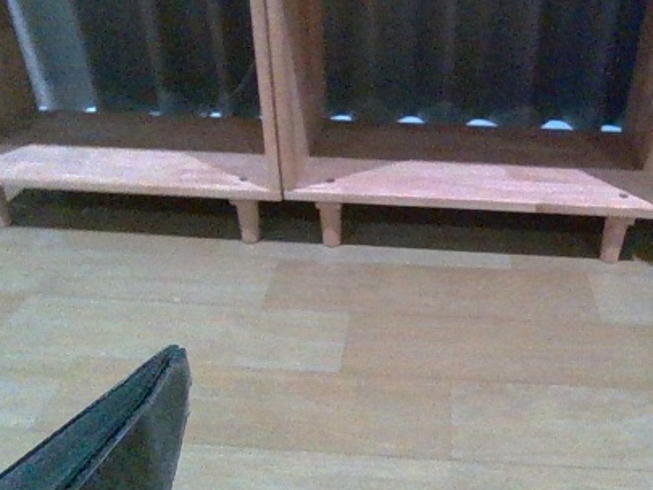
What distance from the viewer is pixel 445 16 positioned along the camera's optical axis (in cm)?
109.8

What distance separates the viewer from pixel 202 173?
3.643ft

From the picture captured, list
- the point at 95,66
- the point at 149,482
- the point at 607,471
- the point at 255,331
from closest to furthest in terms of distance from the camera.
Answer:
the point at 149,482 < the point at 607,471 < the point at 255,331 < the point at 95,66

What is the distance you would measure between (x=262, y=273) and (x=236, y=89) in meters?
0.388

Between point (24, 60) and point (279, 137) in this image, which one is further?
point (24, 60)

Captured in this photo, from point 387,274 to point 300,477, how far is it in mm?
397

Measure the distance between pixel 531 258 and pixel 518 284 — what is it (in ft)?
0.245

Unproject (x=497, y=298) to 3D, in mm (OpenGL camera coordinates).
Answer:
(265, -84, -978)

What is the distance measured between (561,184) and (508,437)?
461mm

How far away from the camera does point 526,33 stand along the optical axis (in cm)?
109.1

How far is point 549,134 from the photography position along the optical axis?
1.167m

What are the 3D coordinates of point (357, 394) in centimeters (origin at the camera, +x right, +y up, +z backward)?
(4.1, -19.4, -84.2)

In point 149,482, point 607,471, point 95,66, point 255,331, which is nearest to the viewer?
point 149,482

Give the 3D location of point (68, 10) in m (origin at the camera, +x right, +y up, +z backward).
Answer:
(-0.463, 0.424, -1.194)

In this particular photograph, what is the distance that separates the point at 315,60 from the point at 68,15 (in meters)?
0.480

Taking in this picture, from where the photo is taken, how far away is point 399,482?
2.370 feet

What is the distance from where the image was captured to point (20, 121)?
4.217 ft

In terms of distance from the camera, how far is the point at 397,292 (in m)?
1.006

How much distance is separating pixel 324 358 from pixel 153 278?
1.119ft

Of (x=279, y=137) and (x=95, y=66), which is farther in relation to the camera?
(x=95, y=66)

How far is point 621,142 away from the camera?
1129 millimetres

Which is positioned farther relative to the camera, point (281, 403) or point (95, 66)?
point (95, 66)

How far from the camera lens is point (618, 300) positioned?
3.132ft
